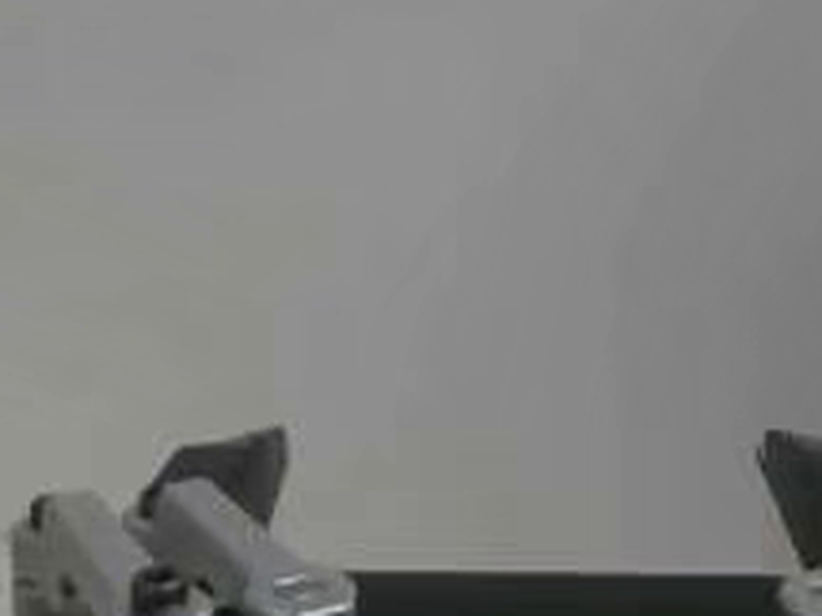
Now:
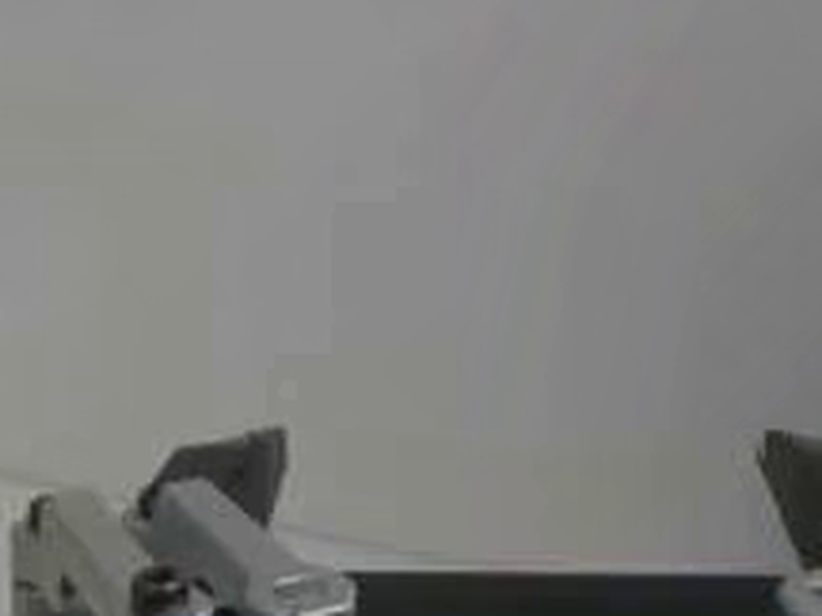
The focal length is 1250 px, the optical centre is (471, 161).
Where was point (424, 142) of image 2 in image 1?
[482, 203]
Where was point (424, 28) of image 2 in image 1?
[472, 96]
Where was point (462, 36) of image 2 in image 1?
[508, 100]
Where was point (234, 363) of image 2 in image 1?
[321, 428]
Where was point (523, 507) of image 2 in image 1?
[609, 542]
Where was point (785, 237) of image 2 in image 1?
out of view
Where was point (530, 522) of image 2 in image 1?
[618, 556]
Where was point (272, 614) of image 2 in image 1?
on the gripper
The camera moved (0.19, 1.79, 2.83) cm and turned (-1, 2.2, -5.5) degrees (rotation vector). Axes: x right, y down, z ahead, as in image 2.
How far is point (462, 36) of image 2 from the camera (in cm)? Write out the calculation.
In image 1: (508, 100)
Lens distortion: small
With the camera's turn undone = (508, 100) rotated by (1, -2.2, 5.5) degrees = (467, 80)
Shift in y = 80 - 36 = 44 px
Pixels from centre = 80 - 161 = -81 px
Depth = (focal length * move down - pixels from centre * move ahead) / shift = (1250 * 1.79 - (-81) * 2.83) / 44 = (2237.5 - (-229.23)) / 44 = 2466.73 / 44 = 56.1 cm
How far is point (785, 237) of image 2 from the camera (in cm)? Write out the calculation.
In image 1: out of view, so can't triangulate
Depth by eye: about 57.3 cm
